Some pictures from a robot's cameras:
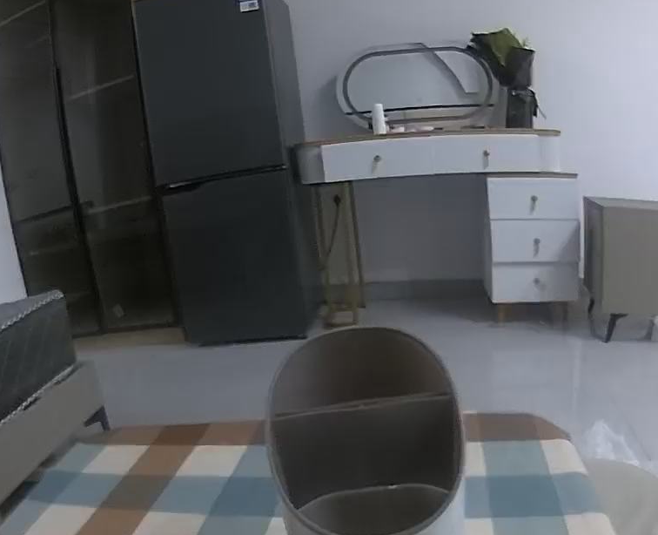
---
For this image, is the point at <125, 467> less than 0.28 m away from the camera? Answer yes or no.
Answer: no
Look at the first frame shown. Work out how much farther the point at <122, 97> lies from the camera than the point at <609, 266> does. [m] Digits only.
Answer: 0.35
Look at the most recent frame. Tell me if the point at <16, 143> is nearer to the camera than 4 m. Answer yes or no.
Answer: yes
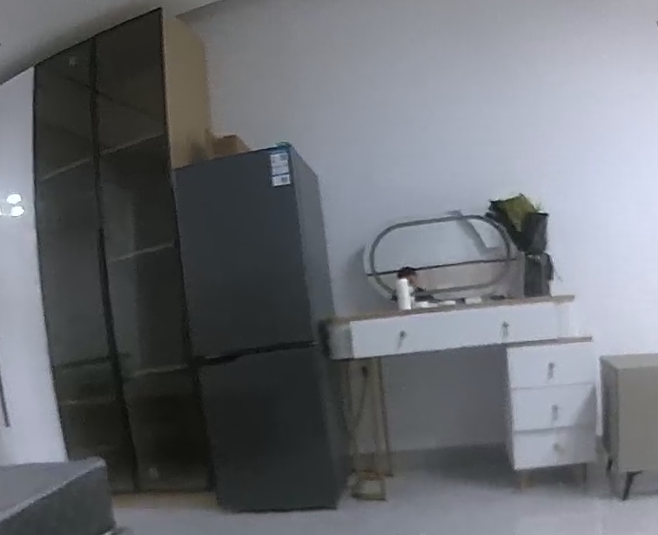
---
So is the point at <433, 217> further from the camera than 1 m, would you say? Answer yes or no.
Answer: yes
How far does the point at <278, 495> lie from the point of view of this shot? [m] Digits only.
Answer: 1.95
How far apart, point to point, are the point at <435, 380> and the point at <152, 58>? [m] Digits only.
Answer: 2.00
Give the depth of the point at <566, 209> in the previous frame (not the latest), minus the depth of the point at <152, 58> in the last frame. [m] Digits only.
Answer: -0.47
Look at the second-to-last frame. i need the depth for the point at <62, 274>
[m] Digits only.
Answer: 2.20
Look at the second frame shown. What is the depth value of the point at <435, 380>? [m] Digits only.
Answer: 2.40
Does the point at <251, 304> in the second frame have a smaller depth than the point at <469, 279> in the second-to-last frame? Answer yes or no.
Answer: yes
